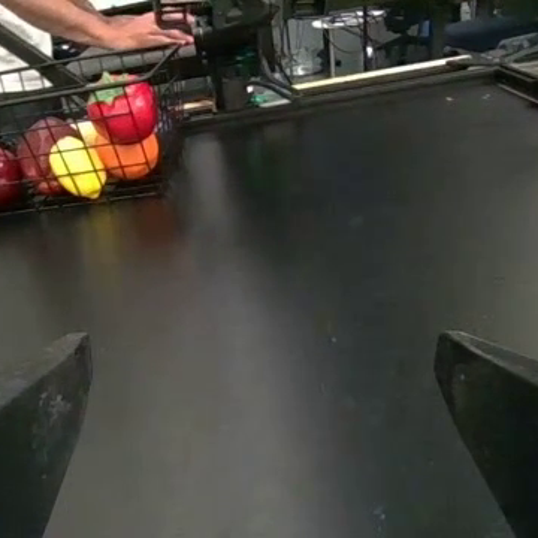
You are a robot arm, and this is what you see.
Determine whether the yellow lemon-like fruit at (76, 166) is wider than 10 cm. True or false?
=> false
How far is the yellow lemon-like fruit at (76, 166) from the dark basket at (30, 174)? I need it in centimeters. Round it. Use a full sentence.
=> In the real scene, the yellow lemon-like fruit at (76, 166) and the dark basket at (30, 174) are separated by 7 cm, point to point.
